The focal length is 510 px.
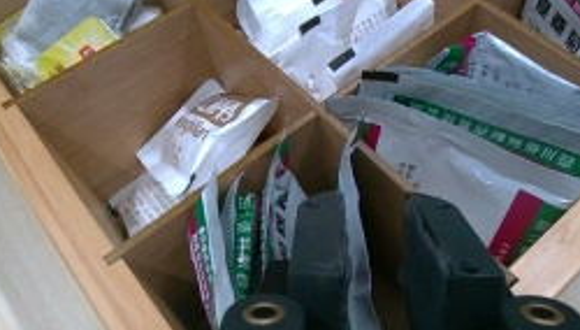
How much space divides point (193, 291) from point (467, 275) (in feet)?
0.372

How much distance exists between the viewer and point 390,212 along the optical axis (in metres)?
0.144

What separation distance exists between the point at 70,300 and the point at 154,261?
8.8 cm

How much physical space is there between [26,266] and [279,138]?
5.53 inches

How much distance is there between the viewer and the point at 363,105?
14.7 cm

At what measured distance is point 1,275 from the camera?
8.54 inches

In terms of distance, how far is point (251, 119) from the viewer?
16.7 centimetres

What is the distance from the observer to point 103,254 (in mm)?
131

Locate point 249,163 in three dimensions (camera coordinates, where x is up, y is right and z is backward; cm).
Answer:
(0.0, -1.1, -14.1)

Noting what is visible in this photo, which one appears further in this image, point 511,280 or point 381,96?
point 381,96

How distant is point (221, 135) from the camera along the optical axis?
166 mm

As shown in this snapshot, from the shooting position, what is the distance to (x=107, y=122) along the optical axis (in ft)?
0.634

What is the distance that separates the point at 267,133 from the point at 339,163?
0.044m

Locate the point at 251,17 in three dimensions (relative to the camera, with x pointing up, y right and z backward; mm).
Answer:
(55, -14, -195)

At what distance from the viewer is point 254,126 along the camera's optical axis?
0.168 m

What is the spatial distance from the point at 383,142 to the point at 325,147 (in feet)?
0.058

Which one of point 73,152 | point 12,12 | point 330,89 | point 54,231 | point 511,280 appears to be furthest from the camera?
point 12,12

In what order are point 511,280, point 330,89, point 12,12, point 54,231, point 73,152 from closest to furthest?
point 511,280 → point 54,231 → point 330,89 → point 73,152 → point 12,12

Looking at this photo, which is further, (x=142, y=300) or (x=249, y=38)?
(x=249, y=38)

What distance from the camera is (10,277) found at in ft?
0.708

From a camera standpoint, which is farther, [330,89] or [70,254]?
[330,89]

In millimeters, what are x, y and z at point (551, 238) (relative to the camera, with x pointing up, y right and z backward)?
(-18, 64, -118)

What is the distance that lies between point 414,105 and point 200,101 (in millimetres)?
92
